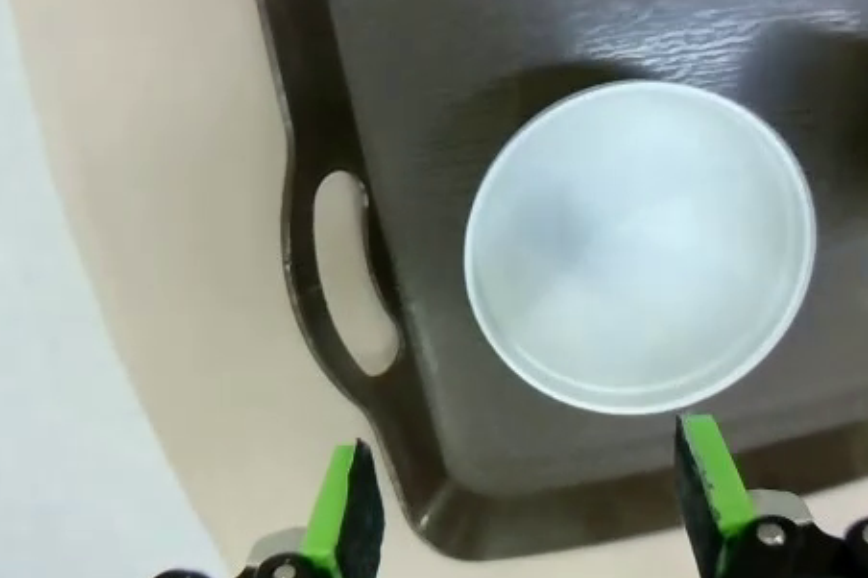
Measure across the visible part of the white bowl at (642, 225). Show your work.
Actual size ≈ 12.8 cm
Edge pixels: (640, 81), (640, 413)
Apparent size = 413 - 81 = 332 px
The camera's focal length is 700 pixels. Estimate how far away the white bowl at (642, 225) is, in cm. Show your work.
Depth = focal length · actual size / apparent size = 700 · 12.8 / 332 = 27.0 cm
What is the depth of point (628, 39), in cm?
26.0
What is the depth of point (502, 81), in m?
0.263
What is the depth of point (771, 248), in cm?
26.0
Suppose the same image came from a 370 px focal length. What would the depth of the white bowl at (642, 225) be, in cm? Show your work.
Depth = focal length · actual size / apparent size = 370 · 12.8 / 332 = 14.3 cm
